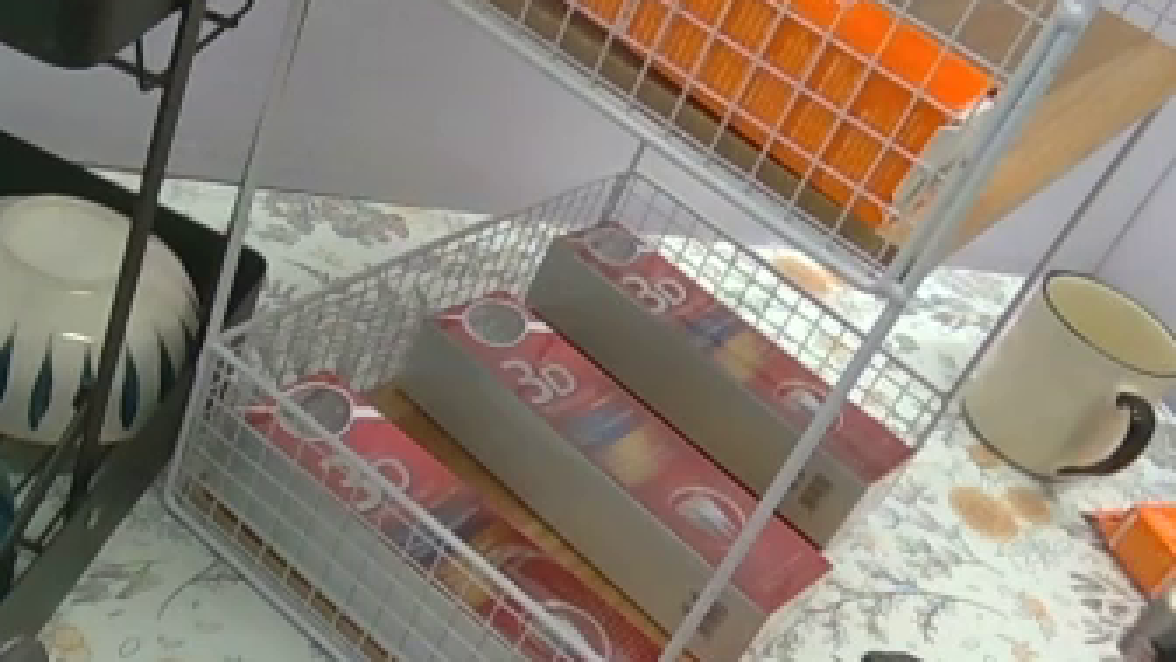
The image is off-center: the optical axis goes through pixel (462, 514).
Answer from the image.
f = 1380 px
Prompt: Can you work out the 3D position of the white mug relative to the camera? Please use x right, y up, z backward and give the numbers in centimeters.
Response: (32.6, 6.8, -73.4)

